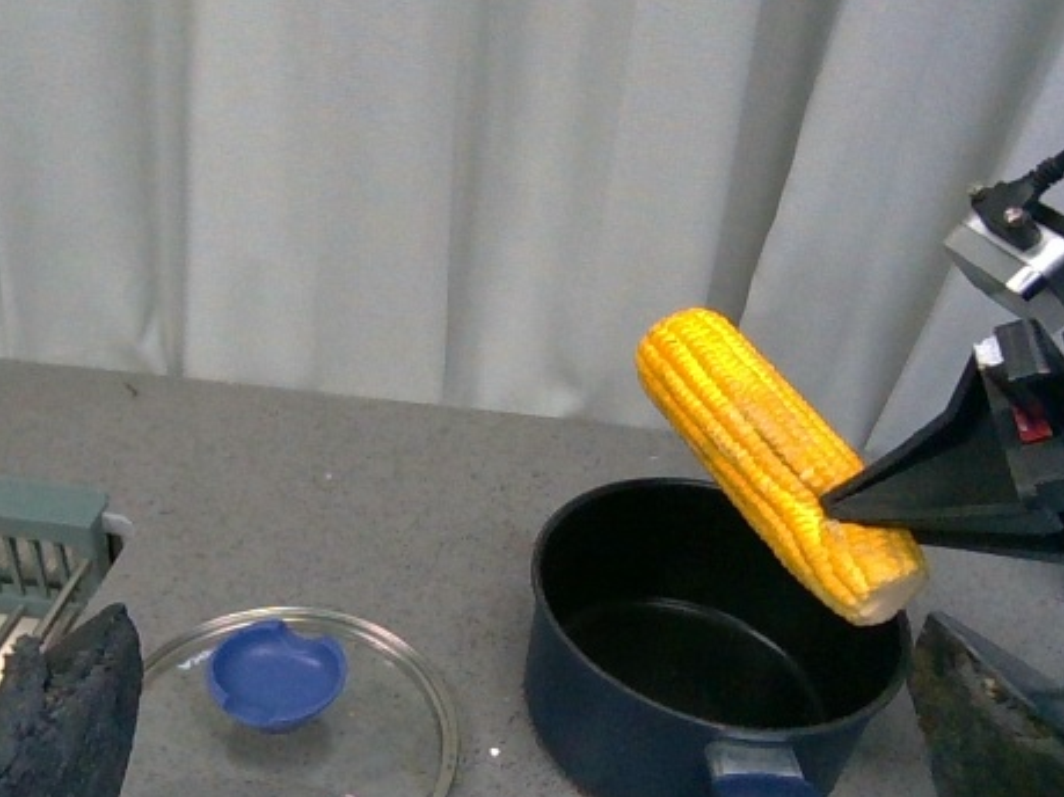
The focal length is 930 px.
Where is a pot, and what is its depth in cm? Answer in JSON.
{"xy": [703, 698], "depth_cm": 47.5}
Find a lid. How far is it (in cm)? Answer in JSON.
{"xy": [328, 774], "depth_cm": 42.4}
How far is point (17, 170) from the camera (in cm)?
64.0
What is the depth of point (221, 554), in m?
0.558
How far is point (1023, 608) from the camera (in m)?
0.560
